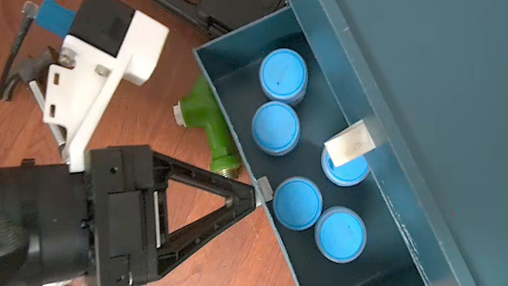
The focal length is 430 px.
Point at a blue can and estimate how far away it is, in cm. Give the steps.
Position in the image: (285, 69)
Endpoints: (260, 68), (307, 81)
Size in the image = sqrt((307 - 260)**2 + (81 - 68)**2) = 49 px
Physical size ~ 3.5 cm
Distance = focal length * physical size / size in the image = 430 * 3.5 / 49 = 30.7 cm
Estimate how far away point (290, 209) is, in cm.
29.5
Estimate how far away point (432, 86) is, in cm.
17.9
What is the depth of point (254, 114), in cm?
32.8
